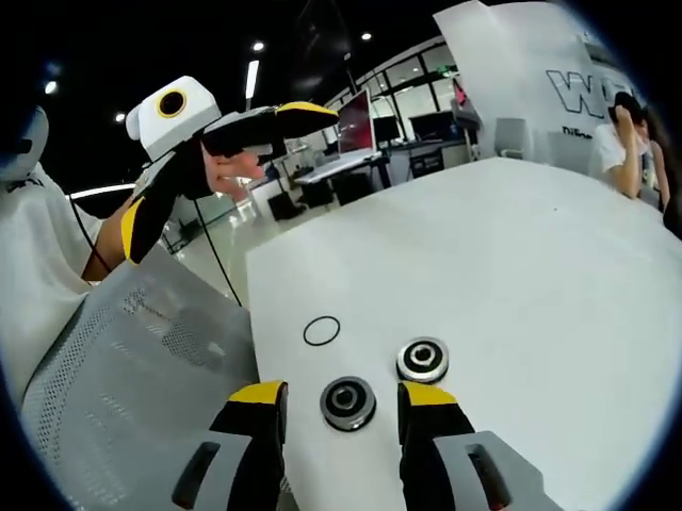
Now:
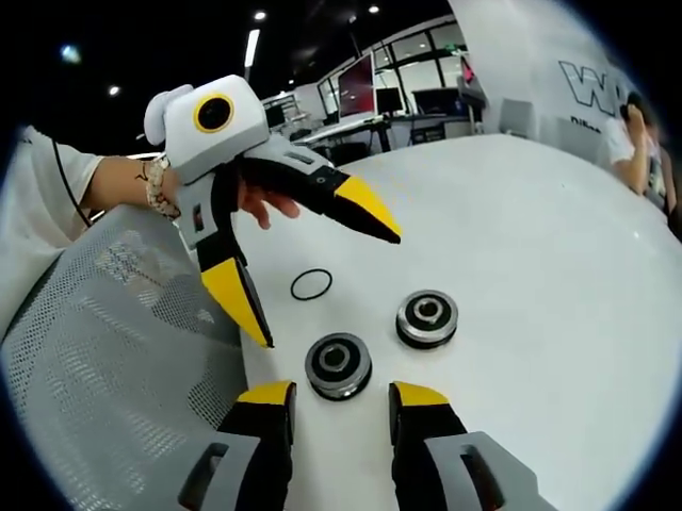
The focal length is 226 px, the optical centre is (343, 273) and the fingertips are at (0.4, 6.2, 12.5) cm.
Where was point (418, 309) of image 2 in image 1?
[414, 354]
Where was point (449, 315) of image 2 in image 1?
[440, 358]
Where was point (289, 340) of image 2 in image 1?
[304, 380]
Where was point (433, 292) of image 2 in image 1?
[427, 338]
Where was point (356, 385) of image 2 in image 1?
[363, 418]
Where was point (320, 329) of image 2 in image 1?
[331, 372]
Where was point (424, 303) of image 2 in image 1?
[419, 350]
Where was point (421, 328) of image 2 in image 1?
[417, 371]
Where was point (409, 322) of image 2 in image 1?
[407, 366]
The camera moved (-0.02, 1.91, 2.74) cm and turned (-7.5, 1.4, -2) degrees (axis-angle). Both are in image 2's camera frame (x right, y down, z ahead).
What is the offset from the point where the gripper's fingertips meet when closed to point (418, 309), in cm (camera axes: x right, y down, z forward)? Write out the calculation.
Match in image 1: (414, 354)
Lens distortion: too large to triangulate
Depth ≈ 14.2 cm
Right of the camera ≈ 4.9 cm
Down from the camera ≈ 2.4 cm
Offset = (right, down, depth) - fingertips = (4.9, 2.4, 14.2) - (0.4, 6.2, 12.5) = (4.5, -3.8, 1.7) cm
Would closing now pinch that exact spot? no
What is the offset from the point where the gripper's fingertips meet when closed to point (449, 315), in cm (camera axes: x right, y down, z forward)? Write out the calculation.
Match in image 1: (440, 358)
Lens distortion: too large to triangulate
Depth ≈ 13.4 cm
Right of the camera ≈ 6.9 cm
Down from the camera ≈ 2.8 cm
Offset = (right, down, depth) - fingertips = (6.9, 2.8, 13.4) - (0.4, 6.2, 12.5) = (6.5, -3.4, 0.9) cm
Would closing now pinch that exact spot? no
